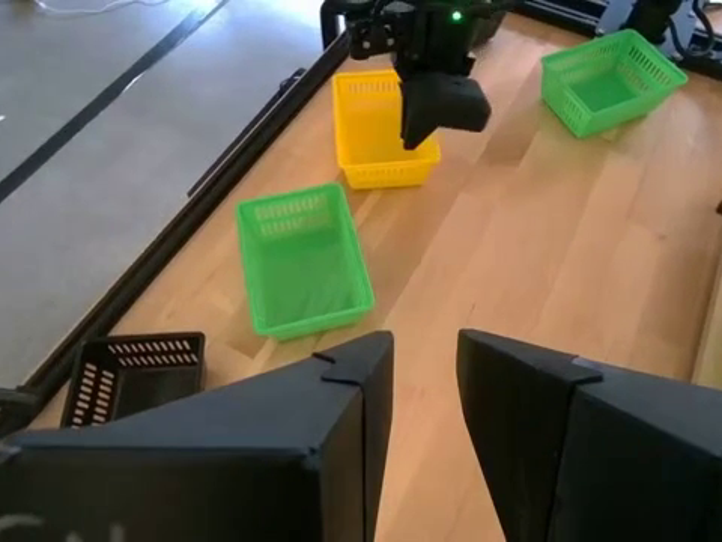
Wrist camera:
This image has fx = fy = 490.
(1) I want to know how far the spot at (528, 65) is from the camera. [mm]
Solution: 684 millimetres.
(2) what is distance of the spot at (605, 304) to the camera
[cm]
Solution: 49.9 centimetres.
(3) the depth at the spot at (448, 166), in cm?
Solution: 59.8 centimetres.
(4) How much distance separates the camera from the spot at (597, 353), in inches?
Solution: 18.7 inches.
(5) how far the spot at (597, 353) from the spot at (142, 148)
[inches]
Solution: 67.3 inches.
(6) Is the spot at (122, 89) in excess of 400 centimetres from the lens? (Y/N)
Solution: N.
